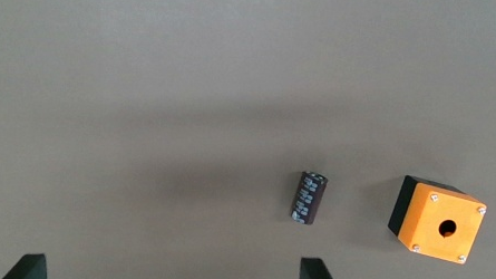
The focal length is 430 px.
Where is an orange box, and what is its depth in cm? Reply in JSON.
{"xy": [437, 220], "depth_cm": 50.2}
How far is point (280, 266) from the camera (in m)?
0.578
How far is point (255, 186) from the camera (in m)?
0.560
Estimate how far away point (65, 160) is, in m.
0.555
